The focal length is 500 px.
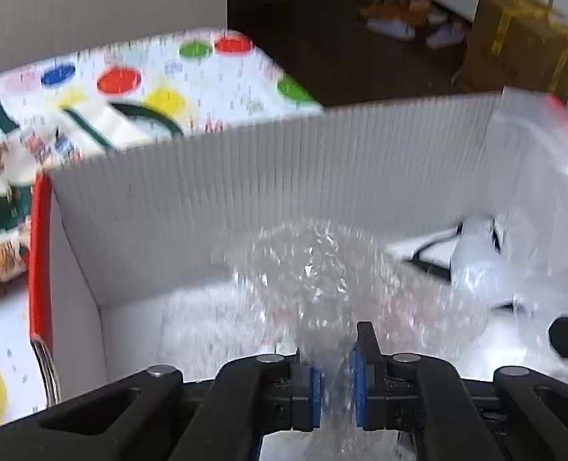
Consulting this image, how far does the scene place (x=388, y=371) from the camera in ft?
0.335

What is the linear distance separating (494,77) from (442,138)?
5.037ft

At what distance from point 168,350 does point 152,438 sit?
0.159 metres

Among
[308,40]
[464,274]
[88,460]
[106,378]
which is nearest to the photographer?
[88,460]

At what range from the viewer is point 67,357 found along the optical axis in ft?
0.547

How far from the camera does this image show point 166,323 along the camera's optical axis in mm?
244

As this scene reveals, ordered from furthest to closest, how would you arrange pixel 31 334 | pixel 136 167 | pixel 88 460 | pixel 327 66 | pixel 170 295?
pixel 327 66 → pixel 170 295 → pixel 136 167 → pixel 31 334 → pixel 88 460

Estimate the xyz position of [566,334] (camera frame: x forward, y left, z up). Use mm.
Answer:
(152, -98, -38)

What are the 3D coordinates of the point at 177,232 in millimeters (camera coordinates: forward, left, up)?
(241, 53, -1)

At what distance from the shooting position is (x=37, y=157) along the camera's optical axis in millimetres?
319

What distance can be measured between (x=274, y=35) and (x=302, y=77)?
14.60 inches

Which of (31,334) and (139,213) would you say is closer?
(31,334)

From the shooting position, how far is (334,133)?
228mm

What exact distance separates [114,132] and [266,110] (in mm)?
128

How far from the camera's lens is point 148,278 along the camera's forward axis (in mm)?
257

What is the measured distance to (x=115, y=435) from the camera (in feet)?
0.225

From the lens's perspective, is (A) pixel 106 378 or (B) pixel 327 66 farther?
(B) pixel 327 66

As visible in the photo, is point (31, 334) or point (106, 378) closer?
point (31, 334)

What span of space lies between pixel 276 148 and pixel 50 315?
123 mm

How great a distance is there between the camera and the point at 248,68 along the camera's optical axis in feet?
1.447

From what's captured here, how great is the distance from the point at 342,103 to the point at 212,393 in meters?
1.674

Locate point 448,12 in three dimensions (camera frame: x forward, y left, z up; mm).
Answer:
(2092, -759, 1034)

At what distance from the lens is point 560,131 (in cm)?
23.9
